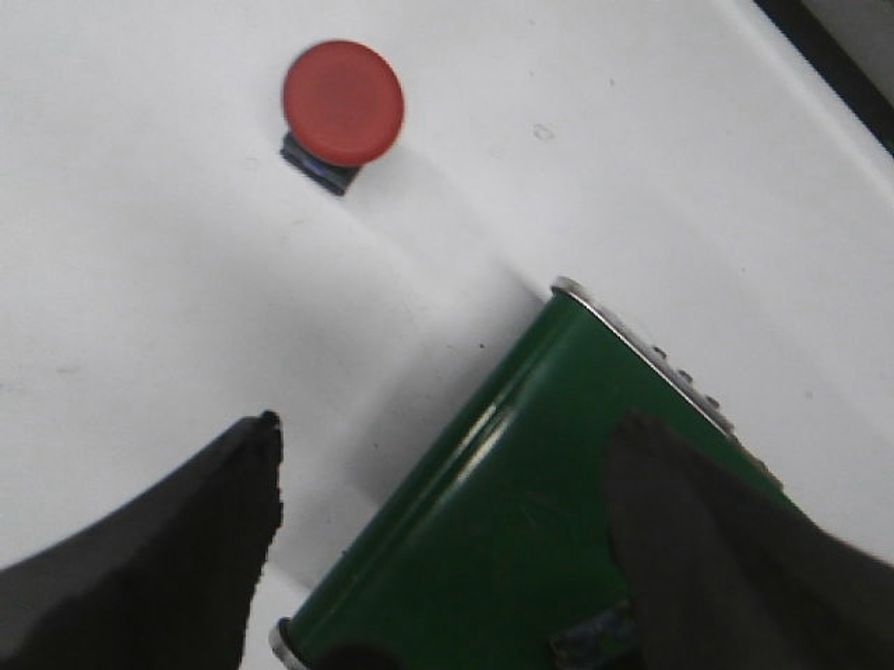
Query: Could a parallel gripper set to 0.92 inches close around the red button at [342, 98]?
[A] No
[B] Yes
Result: [A]
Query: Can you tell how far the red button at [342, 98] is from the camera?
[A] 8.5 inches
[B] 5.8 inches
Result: [A]
